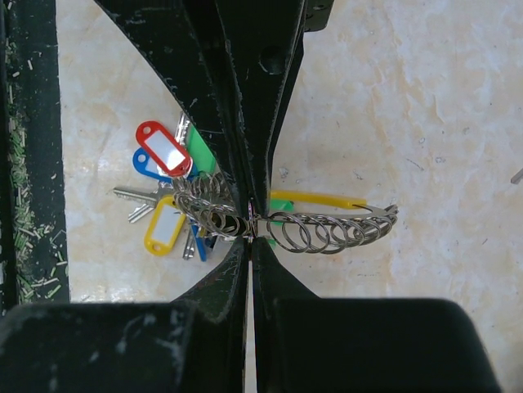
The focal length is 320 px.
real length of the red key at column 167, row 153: 4.9 centimetres
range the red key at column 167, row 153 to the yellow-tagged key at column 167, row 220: 5.0 centimetres
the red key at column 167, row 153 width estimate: 2.2 centimetres
